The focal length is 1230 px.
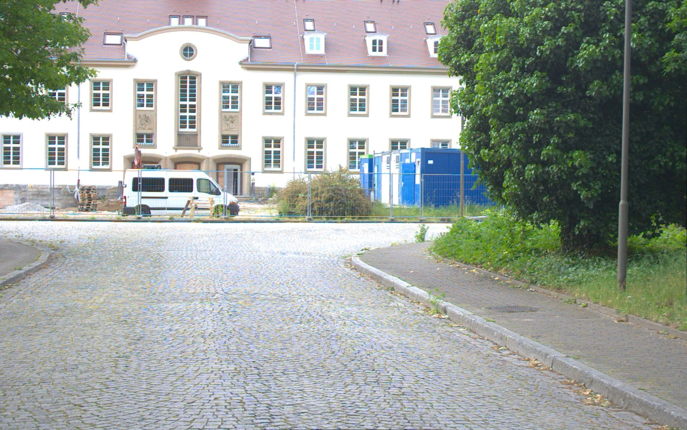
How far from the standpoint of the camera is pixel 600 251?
68.5 ft

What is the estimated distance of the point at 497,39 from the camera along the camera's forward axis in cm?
1952

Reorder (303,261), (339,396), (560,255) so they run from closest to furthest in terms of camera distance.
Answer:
(339,396) → (560,255) → (303,261)

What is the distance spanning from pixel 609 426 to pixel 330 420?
197 centimetres

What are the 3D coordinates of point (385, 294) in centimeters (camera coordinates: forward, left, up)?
(1876, -68, -127)

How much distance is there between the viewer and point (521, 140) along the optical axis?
1896 centimetres

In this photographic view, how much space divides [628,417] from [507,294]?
8516mm

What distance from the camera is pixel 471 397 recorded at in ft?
30.5

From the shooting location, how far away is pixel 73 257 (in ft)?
90.0

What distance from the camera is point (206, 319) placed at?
561 inches

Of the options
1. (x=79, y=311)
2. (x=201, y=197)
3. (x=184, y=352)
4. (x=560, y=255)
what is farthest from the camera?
(x=201, y=197)

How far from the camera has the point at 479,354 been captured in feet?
39.1

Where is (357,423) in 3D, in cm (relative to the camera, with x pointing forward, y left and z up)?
(817, -11, -141)

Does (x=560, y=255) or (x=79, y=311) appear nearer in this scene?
(x=79, y=311)

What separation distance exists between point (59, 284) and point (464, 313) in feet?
24.4

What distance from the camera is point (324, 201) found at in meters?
52.3

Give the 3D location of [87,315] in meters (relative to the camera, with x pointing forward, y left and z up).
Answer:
(14.90, 3.09, -1.27)

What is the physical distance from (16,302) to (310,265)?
28.6 ft

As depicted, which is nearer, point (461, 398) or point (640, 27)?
point (461, 398)

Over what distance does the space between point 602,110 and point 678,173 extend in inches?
102

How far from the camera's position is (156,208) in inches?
2205

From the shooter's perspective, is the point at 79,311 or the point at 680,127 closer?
the point at 79,311

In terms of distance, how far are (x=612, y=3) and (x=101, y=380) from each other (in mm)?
10862
